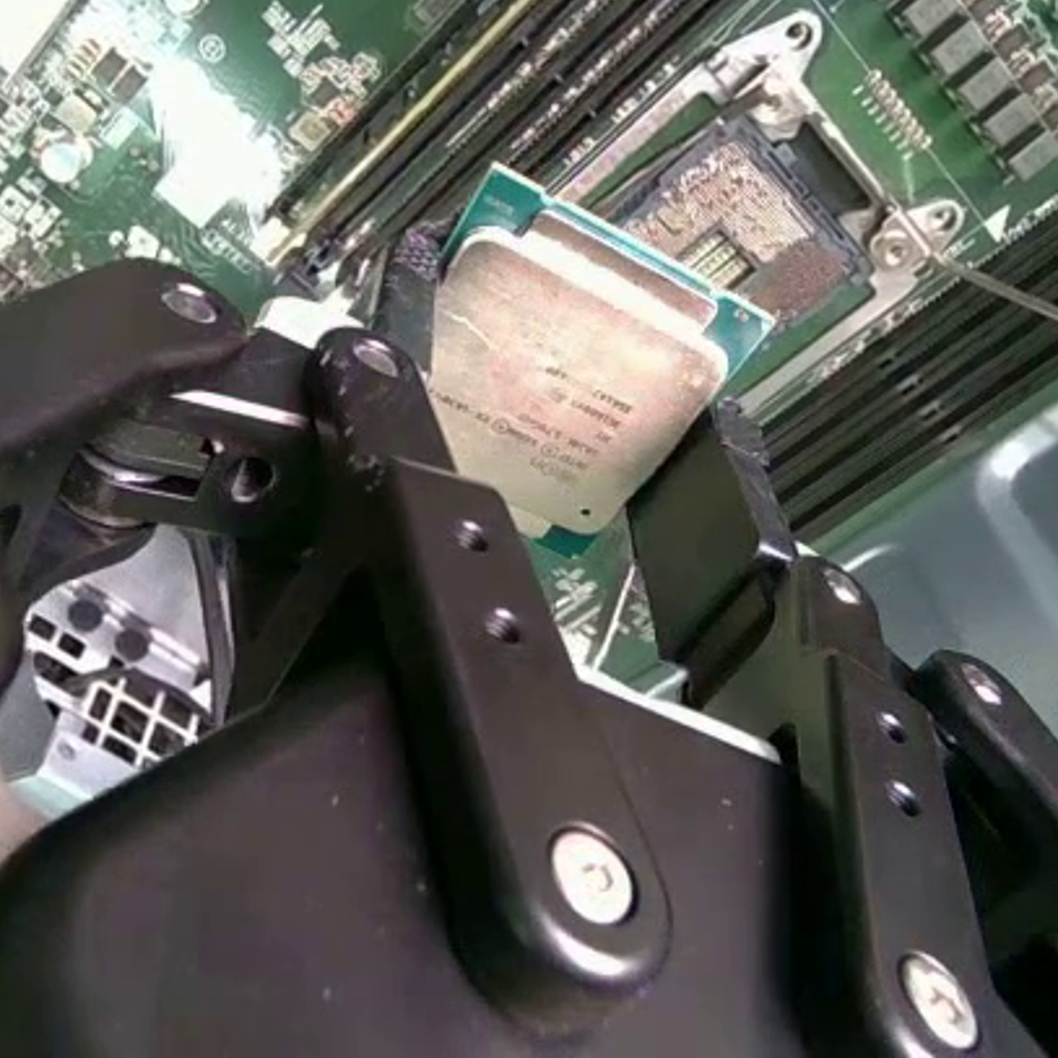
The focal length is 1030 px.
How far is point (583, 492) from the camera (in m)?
0.161
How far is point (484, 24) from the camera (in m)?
0.206
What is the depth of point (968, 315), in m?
0.245
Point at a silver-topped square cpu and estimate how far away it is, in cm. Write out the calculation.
Position in the image: (573, 362)
Edges: (435, 302), (677, 439)
Size in pixels = √((677 - 435)² + (439 - 302)²) = 278 px
True size ≈ 4.2 cm
Distance from the camera = focal length · true size / size in pixels = 1030 · 4.2 / 278 = 15.6 cm
